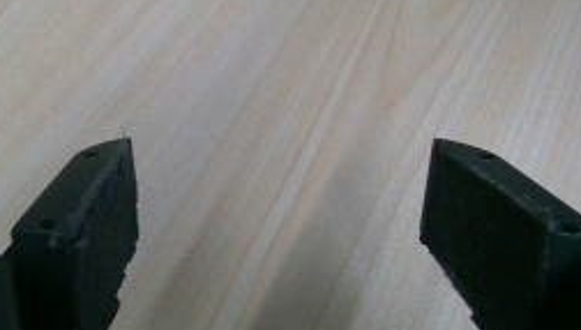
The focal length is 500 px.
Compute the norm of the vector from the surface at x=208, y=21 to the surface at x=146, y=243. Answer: around 7 centimetres
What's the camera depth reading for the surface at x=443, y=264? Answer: around 10 centimetres
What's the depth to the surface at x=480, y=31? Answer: around 17 centimetres
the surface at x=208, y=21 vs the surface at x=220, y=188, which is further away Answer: the surface at x=208, y=21
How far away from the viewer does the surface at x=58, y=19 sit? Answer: around 15 centimetres
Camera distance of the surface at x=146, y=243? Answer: around 13 centimetres
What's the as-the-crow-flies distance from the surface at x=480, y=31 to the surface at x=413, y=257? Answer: around 8 centimetres
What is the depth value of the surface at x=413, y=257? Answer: around 14 centimetres
